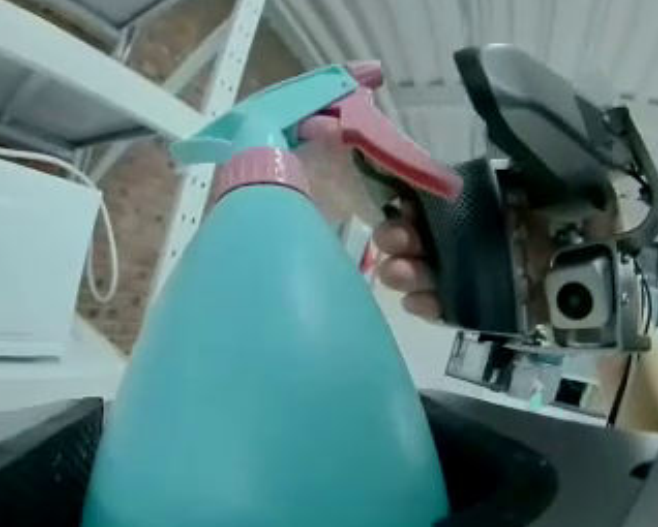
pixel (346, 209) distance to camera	110.5 inches.
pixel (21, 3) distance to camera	17.4 inches.
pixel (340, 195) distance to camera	104.6 inches.
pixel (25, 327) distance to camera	10.7 inches.
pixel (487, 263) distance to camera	6.6 inches.
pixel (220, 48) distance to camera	18.0 inches.
